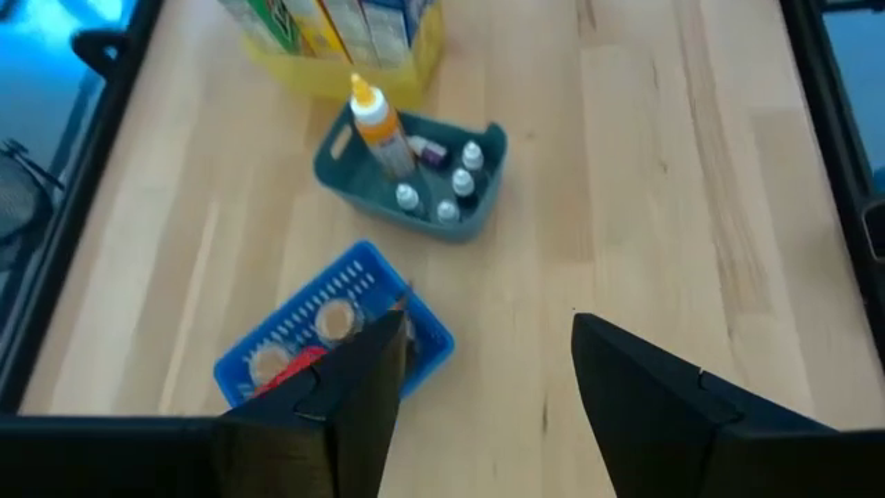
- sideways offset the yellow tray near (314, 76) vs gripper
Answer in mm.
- Something like 145 millimetres left.
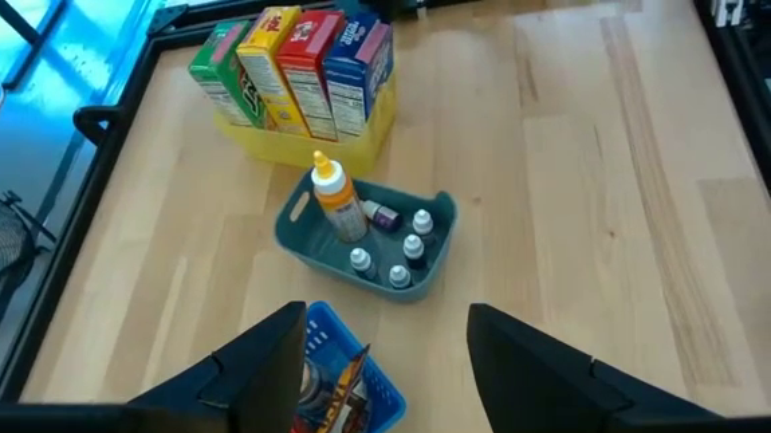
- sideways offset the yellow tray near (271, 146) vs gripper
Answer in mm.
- Something like 96 millimetres left.
